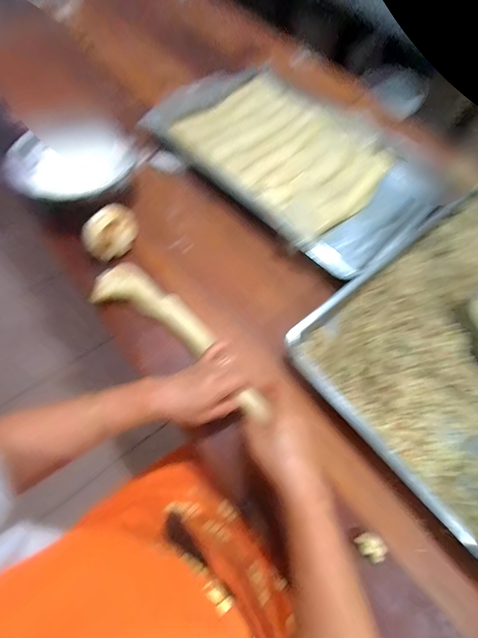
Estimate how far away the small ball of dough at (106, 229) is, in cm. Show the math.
Opposite edges: (89, 253), (133, 212)
Physical size ≈ 11.5 cm
Size in pixels = √((133 - 89)² + (253 - 212)²) = 60 px
Focal length ≈ 300 px
Depth = focal length · physical size / size in pixels = 300 · 11.5 / 60 = 57.5 cm
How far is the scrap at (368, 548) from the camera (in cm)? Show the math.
Opposite edges: (361, 533), (382, 562)
Physical size ≈ 4.7 cm
Size in pixels = √((382 - 361)² + (562 - 533)²) = 36 px
Depth = focal length · physical size / size in pixels = 300 · 4.7 / 36 = 39.2 cm
